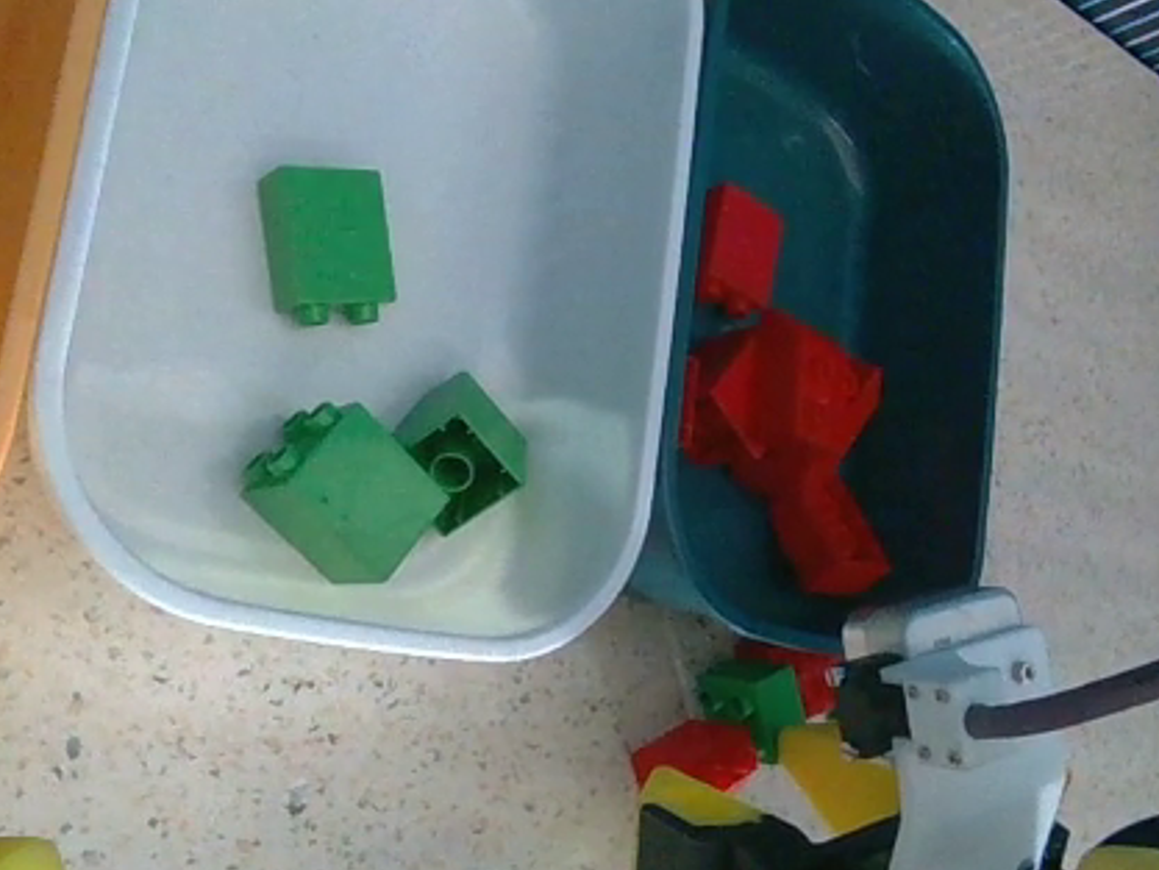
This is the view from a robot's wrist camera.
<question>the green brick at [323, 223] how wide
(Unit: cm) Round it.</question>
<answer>Approx. 3 centimetres</answer>
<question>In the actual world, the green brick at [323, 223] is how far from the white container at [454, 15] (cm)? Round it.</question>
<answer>Approx. 10 centimetres</answer>
